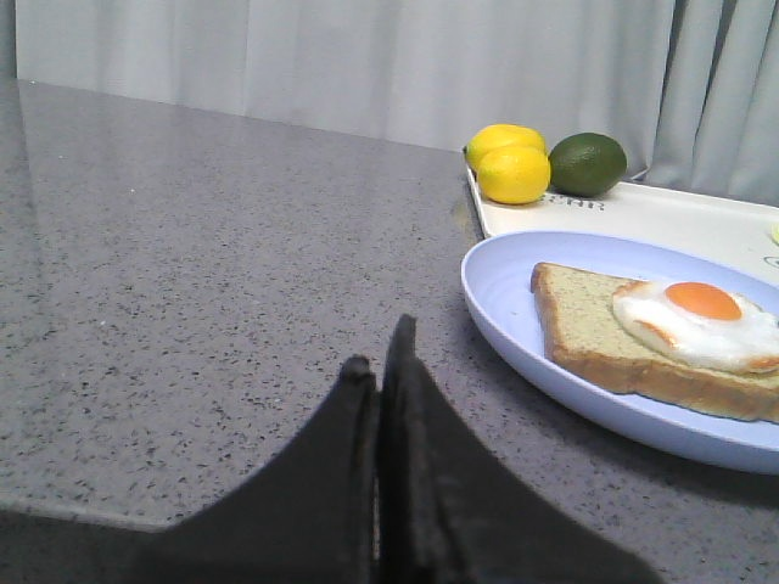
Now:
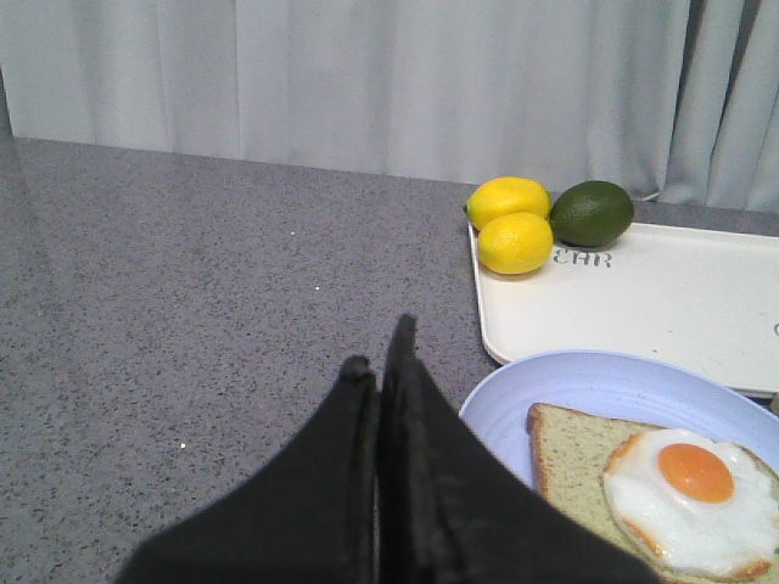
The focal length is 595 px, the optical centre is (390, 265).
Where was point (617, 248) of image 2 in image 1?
[609, 200]
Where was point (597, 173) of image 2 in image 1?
hidden
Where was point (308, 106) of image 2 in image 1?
[313, 65]
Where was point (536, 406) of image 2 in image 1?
[541, 264]
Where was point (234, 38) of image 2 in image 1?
out of view
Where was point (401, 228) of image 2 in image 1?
[400, 170]
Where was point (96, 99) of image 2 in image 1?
[106, 47]
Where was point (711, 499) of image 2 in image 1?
[721, 317]
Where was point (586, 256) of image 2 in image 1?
[580, 202]
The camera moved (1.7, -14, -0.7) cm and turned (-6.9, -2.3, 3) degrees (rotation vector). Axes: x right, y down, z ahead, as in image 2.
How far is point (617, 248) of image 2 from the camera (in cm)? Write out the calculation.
Match in image 1: (609, 200)
Lens distortion: small
Without the rotation = (609, 200) rotated by (6.9, 2.3, -3) degrees = (636, 112)
Parallax in y = 112 - 248 = -136 px
Pixels from centre = 112 - 265 = -153 px
Depth = (focal length * move down - pixels from centre * move ahead) / parallax = (595 * (-14) - (-153) * (-0.7)) / (-136) = (-8330 - 107.1) / (-136) = -8437.1 / (-136) = 62.0 cm
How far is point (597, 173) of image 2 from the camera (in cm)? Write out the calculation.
Match in image 1: hidden, so can't triangulate
Depth ~ 74.7 cm
